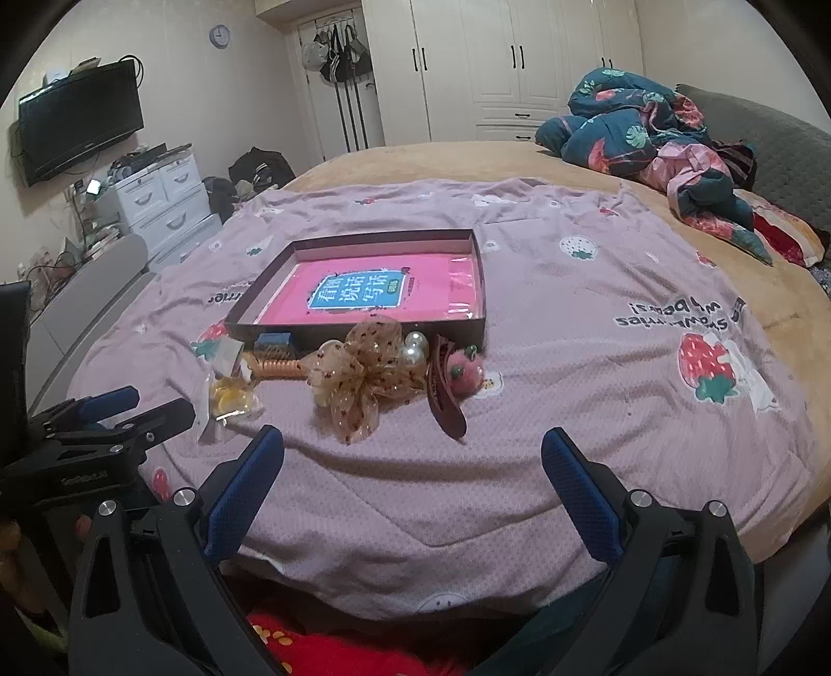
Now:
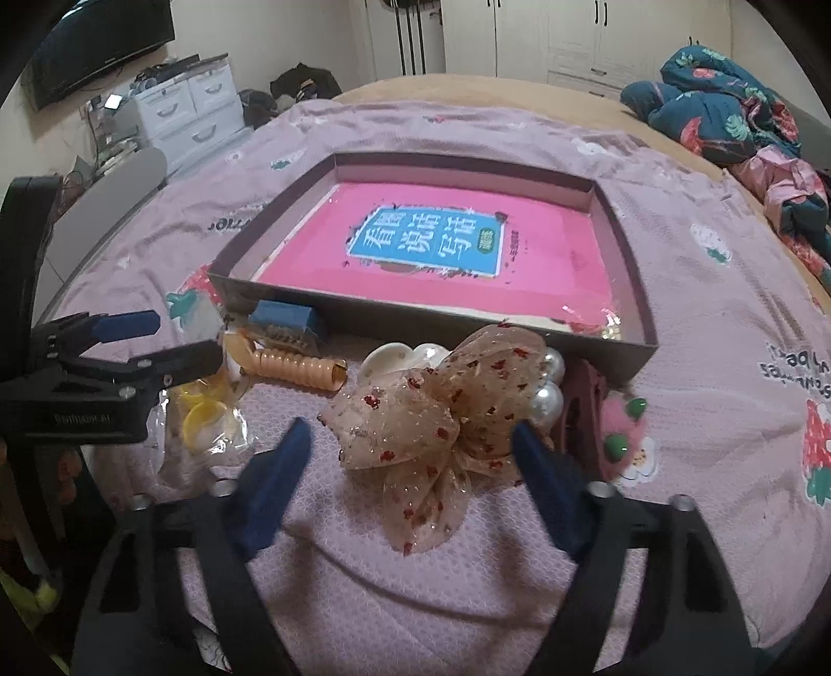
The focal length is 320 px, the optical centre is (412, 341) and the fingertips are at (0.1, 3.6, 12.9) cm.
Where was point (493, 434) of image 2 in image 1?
[384, 373]
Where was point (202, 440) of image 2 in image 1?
[231, 410]
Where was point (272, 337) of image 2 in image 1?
[269, 351]
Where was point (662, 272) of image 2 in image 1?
[520, 278]
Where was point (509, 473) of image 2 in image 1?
[399, 395]
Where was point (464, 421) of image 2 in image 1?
[368, 369]
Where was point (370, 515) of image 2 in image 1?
[328, 429]
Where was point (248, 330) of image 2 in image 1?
[255, 351]
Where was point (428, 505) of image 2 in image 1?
[356, 416]
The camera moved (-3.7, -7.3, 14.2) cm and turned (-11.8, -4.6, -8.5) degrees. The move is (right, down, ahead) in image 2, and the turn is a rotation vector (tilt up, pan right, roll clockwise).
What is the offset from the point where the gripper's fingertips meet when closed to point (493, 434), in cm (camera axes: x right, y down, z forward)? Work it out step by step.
In image 1: (384, 373)
Lens distortion: small
Corrected for the turn = (384, 373) rotated by (11.8, 4.6, 8.5) degrees = (410, 304)
Disparity in y = 304 − 434 = -130 px
Pixels from centre = 304 − 341 = -37 px
Depth = (focal length × move down − pixels from centre × move ahead) ÷ disparity = (320 × (-7.3) − (-37) × 14.2) ÷ (-130) = (-2336 − (-525.4)) ÷ (-130) = -1810.6 ÷ (-130) = 13.9 cm
Right of the camera ≈ 3.8 cm
Down from the camera ≈ 4.3 cm
Offset = (right, down, depth) − fingertips = (3.8, 4.3, 13.9) − (0.1, 3.6, 12.9) = (3.7, 0.7, 1.0) cm
Between the fingers? maybe
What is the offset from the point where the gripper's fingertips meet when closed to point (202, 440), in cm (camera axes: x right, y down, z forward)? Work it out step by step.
In image 1: (231, 410)
Lens distortion: too large to triangulate
Depth ≈ 15.1 cm
Right of the camera ≈ -12.3 cm
Down from the camera ≈ 5.8 cm
Offset = (right, down, depth) − fingertips = (-12.3, 5.8, 15.1) − (0.1, 3.6, 12.9) = (-12.4, 2.2, 2.2) cm
Between the fingers? no
